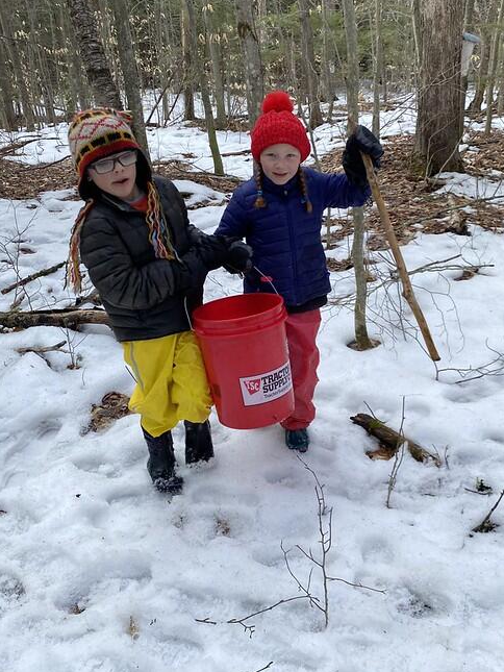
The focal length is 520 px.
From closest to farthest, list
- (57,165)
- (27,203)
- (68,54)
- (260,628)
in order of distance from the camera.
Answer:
(260,628) → (27,203) → (57,165) → (68,54)

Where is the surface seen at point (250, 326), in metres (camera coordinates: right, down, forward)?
(-0.01, -0.04, 2.11)

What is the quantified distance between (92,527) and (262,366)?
1060 mm

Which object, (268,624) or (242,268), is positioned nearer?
(268,624)

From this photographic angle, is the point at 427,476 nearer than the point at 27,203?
Yes

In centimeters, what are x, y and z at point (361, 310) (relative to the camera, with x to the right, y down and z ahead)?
(74, -17, 348)

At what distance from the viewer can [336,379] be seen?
326cm

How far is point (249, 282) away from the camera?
258 cm

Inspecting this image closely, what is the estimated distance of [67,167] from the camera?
10.3 metres

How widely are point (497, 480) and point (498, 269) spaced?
8.59ft

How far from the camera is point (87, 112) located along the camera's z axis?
206cm

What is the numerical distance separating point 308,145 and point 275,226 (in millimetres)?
384

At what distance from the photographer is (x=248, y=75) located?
4737 millimetres

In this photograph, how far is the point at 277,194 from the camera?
7.77 feet

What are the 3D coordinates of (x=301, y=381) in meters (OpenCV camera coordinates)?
(0.25, 0.23, 2.64)

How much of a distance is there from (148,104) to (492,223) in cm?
2045

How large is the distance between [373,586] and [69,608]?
116 cm

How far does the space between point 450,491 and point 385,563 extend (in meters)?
0.53

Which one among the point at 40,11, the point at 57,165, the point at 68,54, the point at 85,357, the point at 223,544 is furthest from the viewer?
the point at 40,11

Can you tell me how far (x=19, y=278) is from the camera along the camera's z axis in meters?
4.78

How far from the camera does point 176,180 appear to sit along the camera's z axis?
825cm

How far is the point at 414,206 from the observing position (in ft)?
20.1

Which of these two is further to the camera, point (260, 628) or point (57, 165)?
point (57, 165)
